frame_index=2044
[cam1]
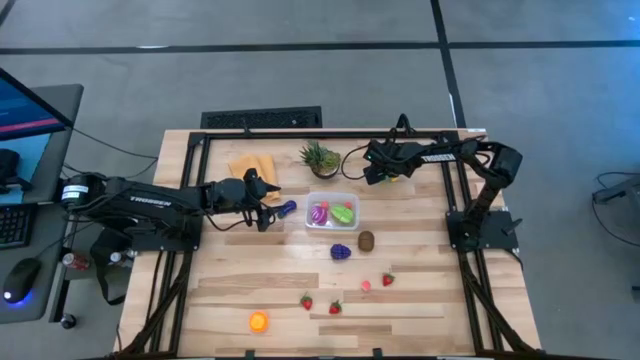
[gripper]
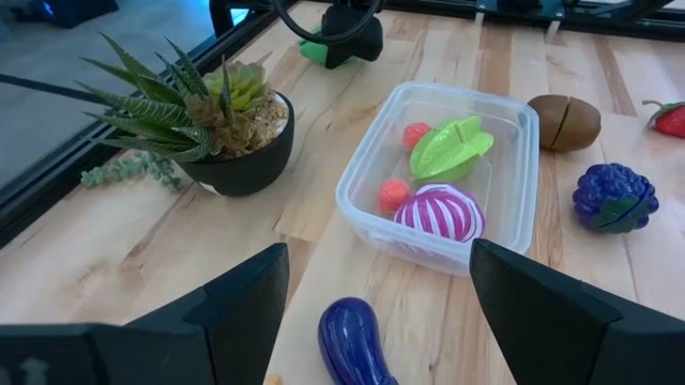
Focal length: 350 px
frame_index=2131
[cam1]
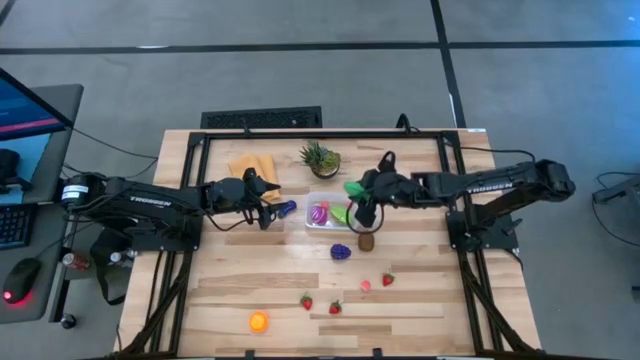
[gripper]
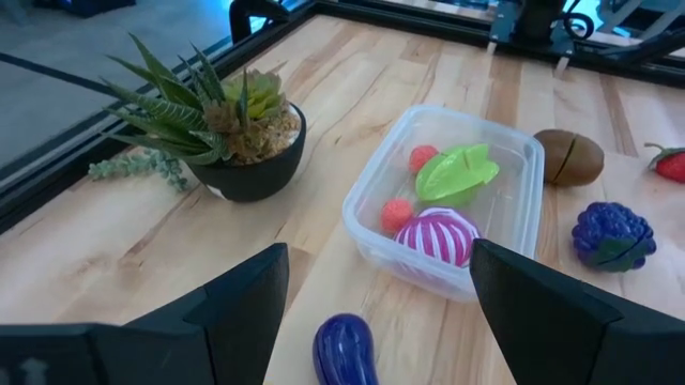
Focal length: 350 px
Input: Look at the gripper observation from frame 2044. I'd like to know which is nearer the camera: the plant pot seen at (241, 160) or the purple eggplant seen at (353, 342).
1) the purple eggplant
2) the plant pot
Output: 1
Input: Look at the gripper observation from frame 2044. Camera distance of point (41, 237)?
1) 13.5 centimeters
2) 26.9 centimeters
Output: 2
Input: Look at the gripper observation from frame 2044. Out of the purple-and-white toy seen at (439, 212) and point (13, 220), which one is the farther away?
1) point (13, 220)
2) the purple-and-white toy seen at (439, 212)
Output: 1
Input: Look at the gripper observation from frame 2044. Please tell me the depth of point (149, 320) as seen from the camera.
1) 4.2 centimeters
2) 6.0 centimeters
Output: 2
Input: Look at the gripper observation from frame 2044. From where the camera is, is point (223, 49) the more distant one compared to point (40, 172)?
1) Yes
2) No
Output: 1
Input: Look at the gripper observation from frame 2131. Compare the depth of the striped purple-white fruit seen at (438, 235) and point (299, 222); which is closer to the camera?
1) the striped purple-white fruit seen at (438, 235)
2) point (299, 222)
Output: 1
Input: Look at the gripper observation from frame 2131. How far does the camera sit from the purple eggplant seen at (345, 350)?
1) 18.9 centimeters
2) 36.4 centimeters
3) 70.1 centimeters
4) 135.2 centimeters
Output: 1
